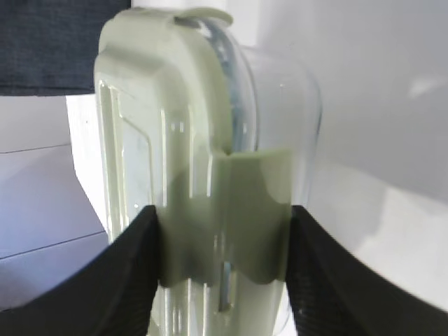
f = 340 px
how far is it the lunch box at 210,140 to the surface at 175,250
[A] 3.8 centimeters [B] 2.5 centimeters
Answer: A
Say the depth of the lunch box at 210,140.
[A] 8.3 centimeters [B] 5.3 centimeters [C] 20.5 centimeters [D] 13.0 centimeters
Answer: A
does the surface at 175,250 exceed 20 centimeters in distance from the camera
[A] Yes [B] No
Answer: B
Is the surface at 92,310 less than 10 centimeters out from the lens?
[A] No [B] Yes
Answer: B
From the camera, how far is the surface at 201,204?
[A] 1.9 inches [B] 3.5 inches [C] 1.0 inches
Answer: B
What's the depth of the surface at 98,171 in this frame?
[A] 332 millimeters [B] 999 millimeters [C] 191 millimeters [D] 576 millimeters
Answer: D
